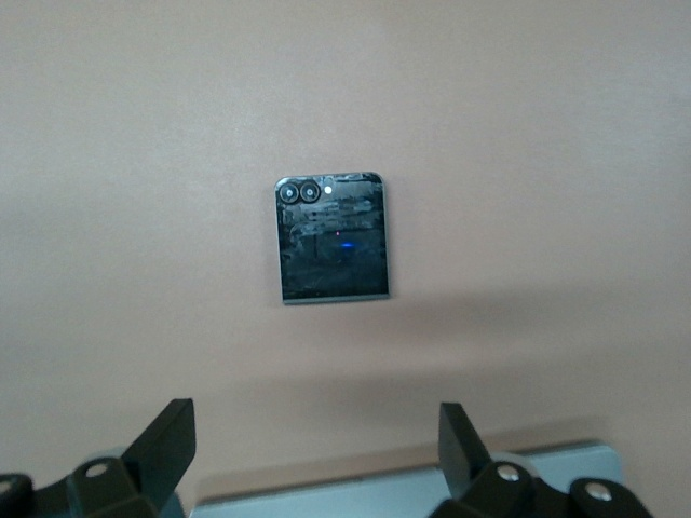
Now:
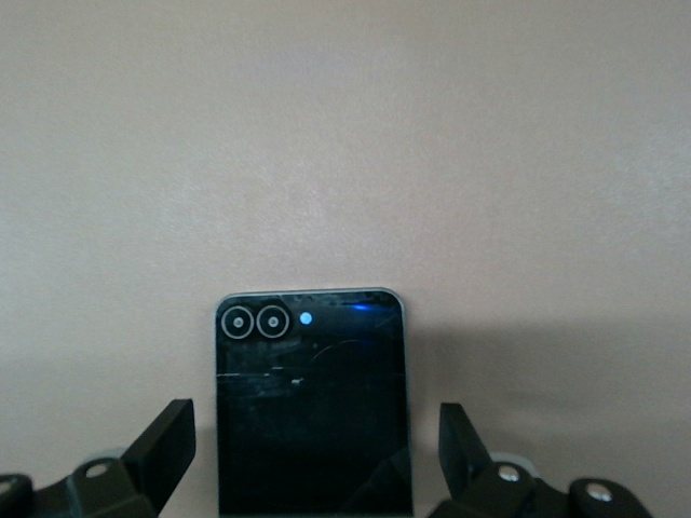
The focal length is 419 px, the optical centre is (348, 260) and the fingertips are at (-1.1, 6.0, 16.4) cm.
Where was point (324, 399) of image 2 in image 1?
[340, 237]
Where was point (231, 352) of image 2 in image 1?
[285, 210]
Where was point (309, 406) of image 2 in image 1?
[332, 239]
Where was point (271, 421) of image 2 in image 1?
[310, 249]
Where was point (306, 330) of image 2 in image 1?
[328, 197]
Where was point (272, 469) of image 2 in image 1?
[311, 278]
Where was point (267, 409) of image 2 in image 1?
[307, 243]
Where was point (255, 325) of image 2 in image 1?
[299, 194]
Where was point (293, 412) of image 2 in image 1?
[322, 243]
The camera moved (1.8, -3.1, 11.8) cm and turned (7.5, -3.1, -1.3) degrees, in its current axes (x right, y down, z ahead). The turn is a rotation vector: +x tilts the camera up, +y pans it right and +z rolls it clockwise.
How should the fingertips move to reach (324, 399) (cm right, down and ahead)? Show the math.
Same point in image 1: (340, 237)
Lens distortion: small
Corrected for the turn = (340, 237) rotated by (-7.5, 3.1, 1.3) degrees = (363, 292)
Disparity in y = 292 - 399 = -107 px
Pixels from centre = 292 - 260 = 32 px
Depth = (focal length * move down - pixels from centre * move ahead) / disparity = (419 * (-3.1) - 32 * 11.8) / (-107) = (-1298.9 - 377.6) / (-107) = -1676.5 / (-107) = 15.7 cm
Right of the camera = (x - centre x) * depth / focal length = (324 - 348) * 15.7 / 419 = -0.9 cm
Down from the camera = (y - centre y) * depth / focal length = (399 - 260) * 15.7 / 419 = 5.2 cm
From the fingertips = (right, down, depth) - fingertips = (-0.9, 5.2, 15.7) - (-1.1, 6.0, 16.4) = (0.2, -0.8, -0.7) cm
If I closed now, would that point be between the fingertips? yes
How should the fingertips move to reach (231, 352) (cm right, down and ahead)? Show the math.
Same point in image 1: (285, 210)
Lens distortion: small
Corrected for the turn = (285, 210) rotated by (-7.5, 3.1, 1.3) degrees = (309, 264)
Disparity in y = 264 - 352 = -88 px
Pixels from centre = 264 - 260 = 4 px
Depth = (focal length * move down - pixels from centre * move ahead) / disparity = (419 * (-3.1) - 4 * 11.8) / (-88) = (-1298.9 - 47.2) / (-88) = -1346.1 / (-88) = 15.3 cm
Right of the camera = (x - centre x) * depth / focal length = (231 - 348) * 15.3 / 419 = -4.3 cm
Down from the camera = (y - centre y) * depth / focal length = (352 - 260) * 15.3 / 419 = 3.4 cm
From the fingertips = (right, down, depth) - fingertips = (-4.3, 3.4, 15.3) - (-1.1, 6.0, 16.4) = (-3.2, -2.6, -1.1) cm
If I closed now, would that point be between the fingertips? no
